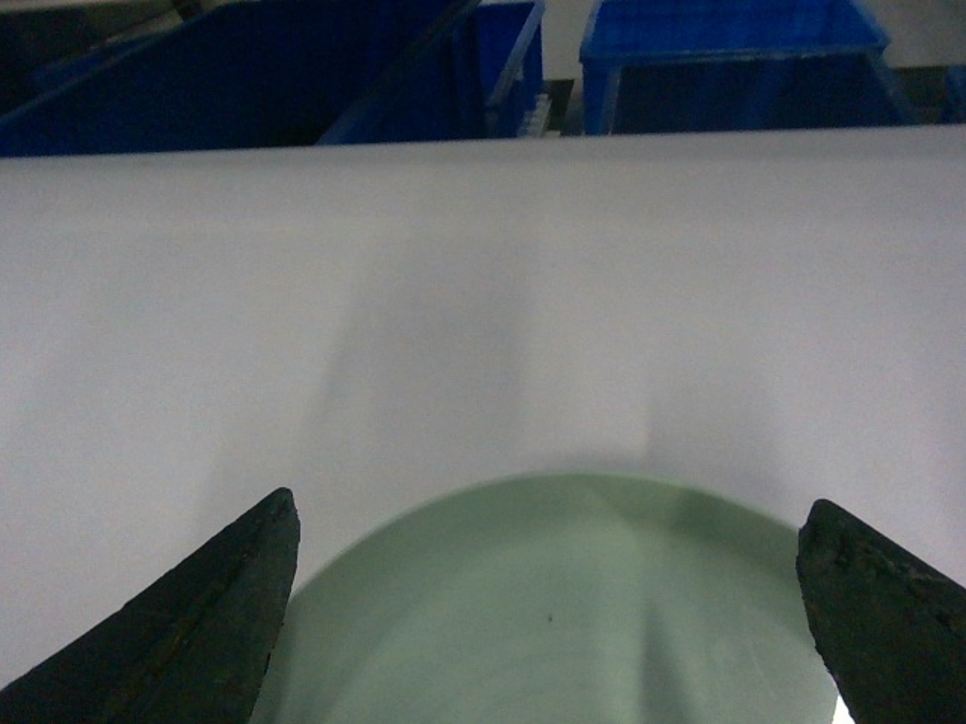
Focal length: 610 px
What's the move from fingertips to the green plate at (x=559, y=602), per gripper axis? Answer in a sentence. Answer: The arm brings its fingertips to the green plate at (x=559, y=602) by translating the gripper 0.8cm to the right, 6.3cm down and 3.3cm forward.
